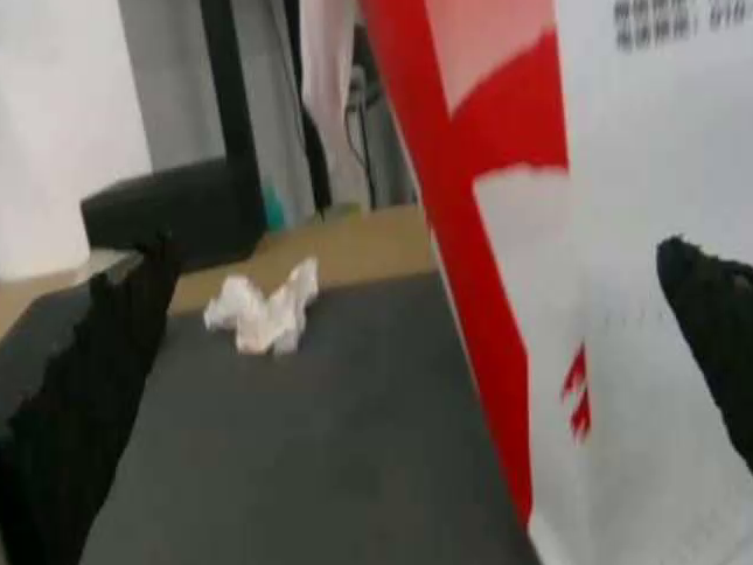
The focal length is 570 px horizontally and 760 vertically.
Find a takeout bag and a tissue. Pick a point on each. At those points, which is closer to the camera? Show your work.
Takeout bag: at (648, 125), depth ≈ 15.9 cm
Tissue: at (265, 311), depth ≈ 50.4 cm
Depths: 15.9 < 50.4
Closer: takeout bag
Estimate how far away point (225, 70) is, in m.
0.933
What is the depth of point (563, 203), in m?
0.169
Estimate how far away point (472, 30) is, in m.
0.169
